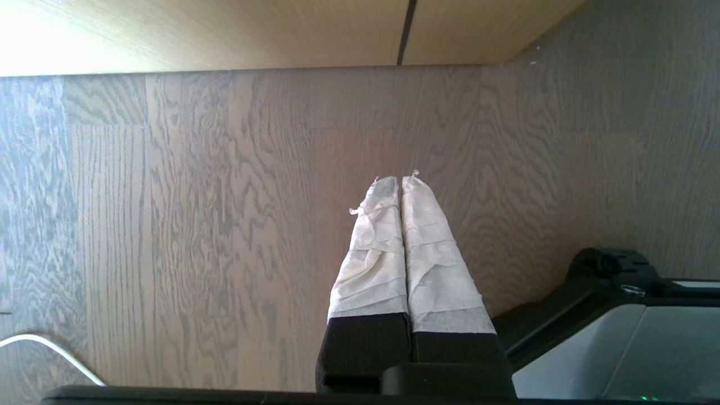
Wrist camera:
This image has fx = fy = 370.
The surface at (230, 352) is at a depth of 66.0 centimetres.
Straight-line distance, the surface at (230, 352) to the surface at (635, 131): 77.8 centimetres.
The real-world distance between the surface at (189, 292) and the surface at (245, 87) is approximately 36.6 centimetres.
